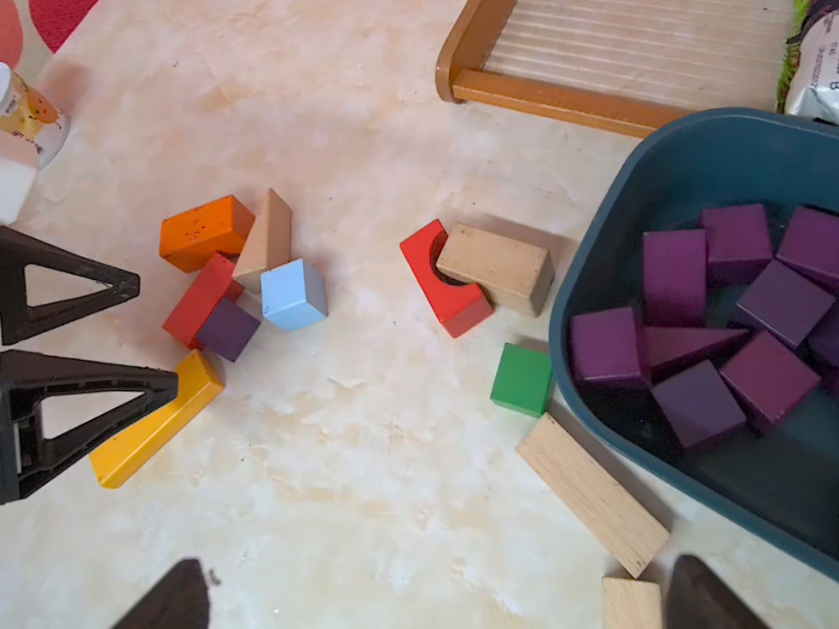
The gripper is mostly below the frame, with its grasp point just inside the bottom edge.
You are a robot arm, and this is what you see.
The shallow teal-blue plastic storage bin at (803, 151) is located 26 cm from the end effector's fingertips.
